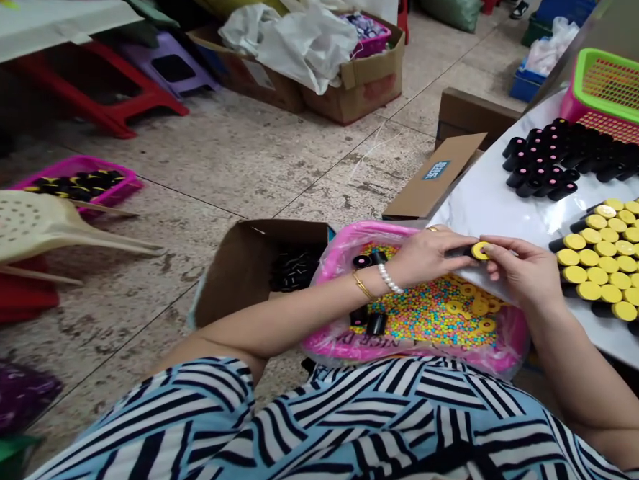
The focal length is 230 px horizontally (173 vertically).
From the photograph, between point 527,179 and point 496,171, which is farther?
point 496,171

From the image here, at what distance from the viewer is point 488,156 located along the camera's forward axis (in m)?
0.349

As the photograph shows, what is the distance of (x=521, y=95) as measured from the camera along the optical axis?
3.839 feet

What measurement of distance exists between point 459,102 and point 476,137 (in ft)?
0.602

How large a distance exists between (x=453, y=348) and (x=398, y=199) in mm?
547

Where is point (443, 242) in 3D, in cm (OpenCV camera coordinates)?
(13.7, 0.4, 25.2)

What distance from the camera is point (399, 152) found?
122.8 centimetres

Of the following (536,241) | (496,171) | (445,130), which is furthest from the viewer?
(445,130)

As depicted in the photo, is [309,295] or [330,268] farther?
[330,268]

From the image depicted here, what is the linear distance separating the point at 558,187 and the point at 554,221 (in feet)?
0.244

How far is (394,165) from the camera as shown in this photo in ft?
3.892

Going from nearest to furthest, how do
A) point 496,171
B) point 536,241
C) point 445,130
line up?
point 536,241 < point 496,171 < point 445,130

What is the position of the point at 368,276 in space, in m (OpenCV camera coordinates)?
(0.054, 0.058, 0.288)

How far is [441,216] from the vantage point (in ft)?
1.075

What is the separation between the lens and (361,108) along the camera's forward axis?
1274 mm

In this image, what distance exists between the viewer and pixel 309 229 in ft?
4.159

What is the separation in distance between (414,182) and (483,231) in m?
0.467

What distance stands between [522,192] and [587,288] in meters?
0.223

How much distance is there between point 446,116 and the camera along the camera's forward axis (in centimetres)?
80.9

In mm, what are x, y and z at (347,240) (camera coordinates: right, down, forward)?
(39, 0, 380)

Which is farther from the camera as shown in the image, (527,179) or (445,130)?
(445,130)

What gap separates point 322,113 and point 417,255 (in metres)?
1.465

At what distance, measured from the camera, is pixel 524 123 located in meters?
0.363
